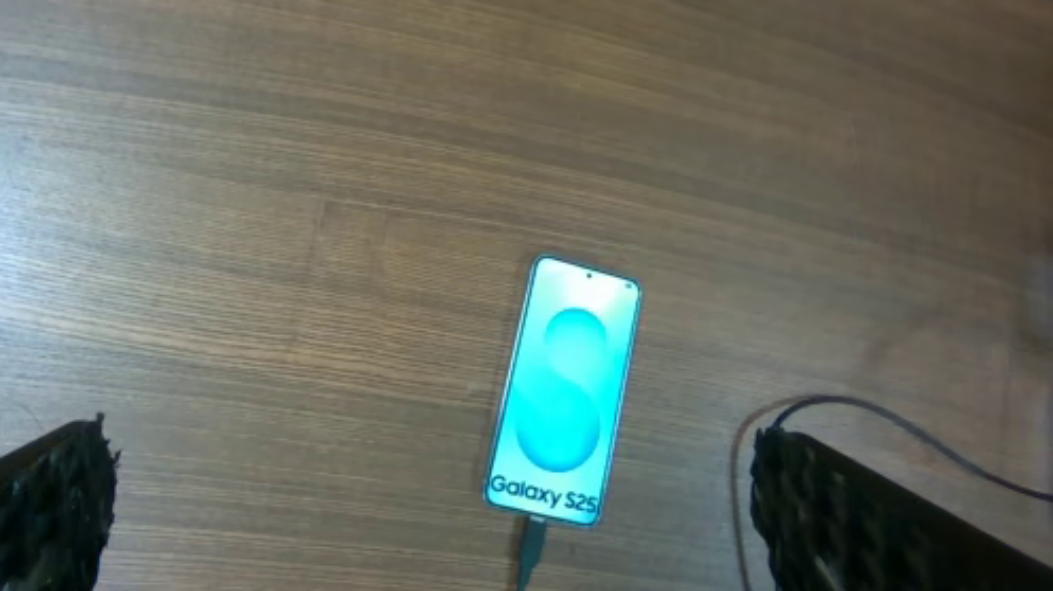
Measured along its longest side, the phone @ (579, 314) is about 14.5 cm.
To fit around the phone @ (579, 314), the fingers should spread 7.0 cm.
The phone @ (579, 314) lies at roughly 41.2 cm from the camera.
